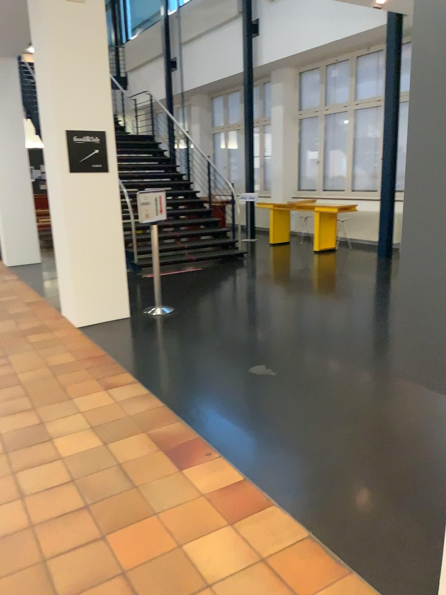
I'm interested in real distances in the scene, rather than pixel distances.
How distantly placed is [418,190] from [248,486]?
169 centimetres

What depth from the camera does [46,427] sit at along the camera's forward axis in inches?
122

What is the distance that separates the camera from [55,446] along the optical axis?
2.88 metres

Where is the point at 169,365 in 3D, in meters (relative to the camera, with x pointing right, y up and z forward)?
(-0.44, -0.62, 4.13)

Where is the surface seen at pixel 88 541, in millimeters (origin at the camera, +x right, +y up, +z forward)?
(-574, -1075, 2119)

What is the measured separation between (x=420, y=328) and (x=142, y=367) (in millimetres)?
2964

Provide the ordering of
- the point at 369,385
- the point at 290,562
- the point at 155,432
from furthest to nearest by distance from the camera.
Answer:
the point at 369,385
the point at 155,432
the point at 290,562

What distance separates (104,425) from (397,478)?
175 cm

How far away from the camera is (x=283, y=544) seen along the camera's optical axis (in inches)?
81.7

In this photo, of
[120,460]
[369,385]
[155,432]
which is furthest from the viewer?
[369,385]

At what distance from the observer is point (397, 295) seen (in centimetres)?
152

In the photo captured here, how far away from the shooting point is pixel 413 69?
1.41 metres

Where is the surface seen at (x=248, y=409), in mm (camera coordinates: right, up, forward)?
(176, -786, 3285)

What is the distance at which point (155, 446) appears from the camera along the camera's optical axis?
2852 millimetres

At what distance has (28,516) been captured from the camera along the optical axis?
2299 mm

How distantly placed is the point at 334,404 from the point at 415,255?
6.75 feet

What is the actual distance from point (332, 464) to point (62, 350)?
2774mm

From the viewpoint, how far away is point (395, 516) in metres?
2.22

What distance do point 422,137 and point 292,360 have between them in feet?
9.52

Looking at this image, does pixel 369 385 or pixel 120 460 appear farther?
pixel 369 385

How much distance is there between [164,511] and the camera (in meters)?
2.29
